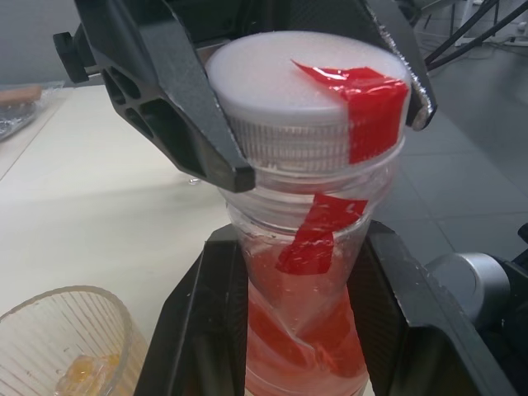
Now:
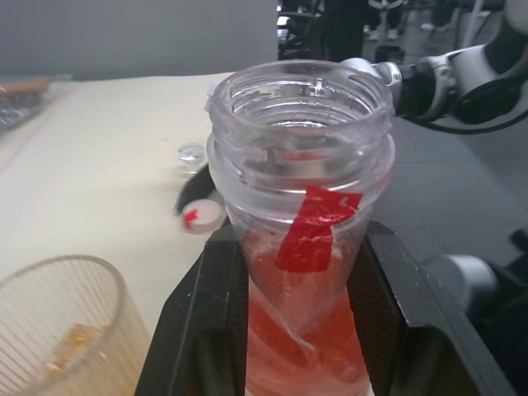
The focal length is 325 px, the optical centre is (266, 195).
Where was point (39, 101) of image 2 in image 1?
[32, 110]
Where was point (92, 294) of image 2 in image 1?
[95, 324]
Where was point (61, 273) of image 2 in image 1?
[61, 305]
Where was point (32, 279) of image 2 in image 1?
[30, 314]
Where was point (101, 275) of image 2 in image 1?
[103, 306]
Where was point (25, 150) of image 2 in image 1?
[20, 162]
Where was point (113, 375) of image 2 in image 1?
out of view
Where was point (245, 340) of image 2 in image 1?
on the gripper
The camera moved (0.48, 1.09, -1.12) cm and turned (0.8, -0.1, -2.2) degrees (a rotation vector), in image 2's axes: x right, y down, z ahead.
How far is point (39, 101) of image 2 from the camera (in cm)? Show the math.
Same point in image 1: (32, 110)
Lens distortion: too large to triangulate
Estimated depth ≈ 49.0 cm
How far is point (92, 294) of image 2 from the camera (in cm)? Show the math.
Same point in image 1: (95, 324)
Lens distortion: small
With the camera's turn undone = (95, 324) rotated by (-0.8, 0.1, 2.2) degrees = (90, 322)
Shift in y = 322 - 294 = 28 px
Pixels from centre = 322 - 195 = 127 px
Depth = (focal length * move down - pixels from centre * move ahead) / shift = (325 * 1.09 - 127 * (-1.12)) / 28 = (354.25 - (-142.24)) / 28 = 496.49 / 28 = 17.7 cm
